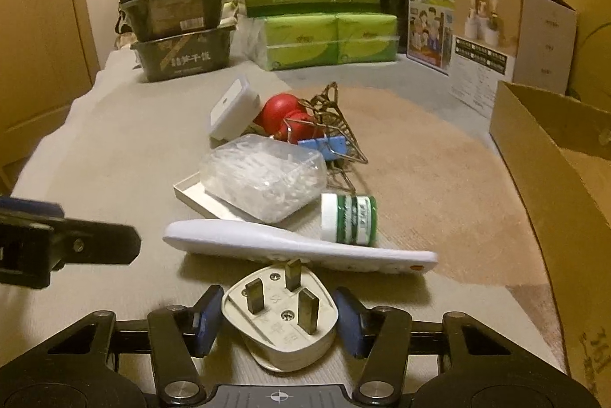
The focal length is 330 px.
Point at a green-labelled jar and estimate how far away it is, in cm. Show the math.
Pixel: (348, 217)
Edge pixels: (320, 217), (377, 220)
Apparent size = √((377 - 320)² + (220 - 217)²) = 57 px
Actual size ≈ 3.3 cm
Distance = focal length · actual size / apparent size = 330 · 3.3 / 57 = 19.1 cm
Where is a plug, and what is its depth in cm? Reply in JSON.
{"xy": [279, 322], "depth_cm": 12.4}
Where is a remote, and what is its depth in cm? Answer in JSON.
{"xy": [297, 246], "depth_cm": 14.8}
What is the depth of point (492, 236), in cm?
19.5
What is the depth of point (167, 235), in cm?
17.0
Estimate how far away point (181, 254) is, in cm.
20.5
